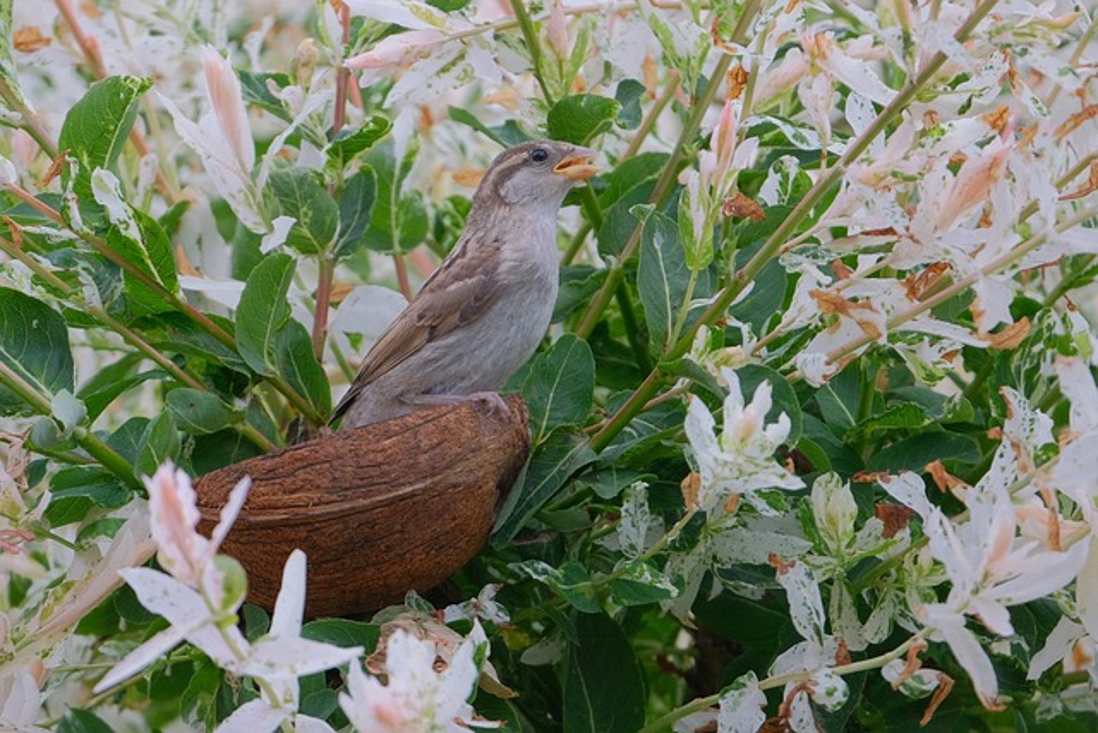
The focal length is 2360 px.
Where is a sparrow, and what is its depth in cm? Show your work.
Position in the image: (477, 296)
Edge pixels: (357, 426), (577, 148)
Size in the image = sqrt((577 - 357)^2 + (426 - 148)^2) = 355 px
True size: about 12.5 cm
Depth = focal length * true size / size in the image = 2360 * 12.5 / 355 = 83.1 cm
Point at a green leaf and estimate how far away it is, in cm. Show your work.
Position in the image: (666, 280)
Edge pixels: (661, 213), (669, 347)
Size in the image = sqrt((669 - 661)^2 + (347 - 213)^2) = 134 px
True size: about 3.9 cm
Depth = focal length * true size / size in the image = 2360 * 3.9 / 134 = 68.7 cm
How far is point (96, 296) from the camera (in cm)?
69.7
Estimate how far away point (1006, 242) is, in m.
0.624
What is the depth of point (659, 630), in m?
0.845
